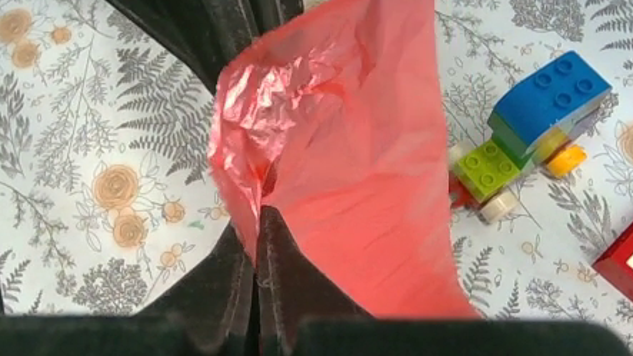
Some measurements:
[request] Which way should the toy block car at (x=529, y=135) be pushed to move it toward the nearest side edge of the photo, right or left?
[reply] right
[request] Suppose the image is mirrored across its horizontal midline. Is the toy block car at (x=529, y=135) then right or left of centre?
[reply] right
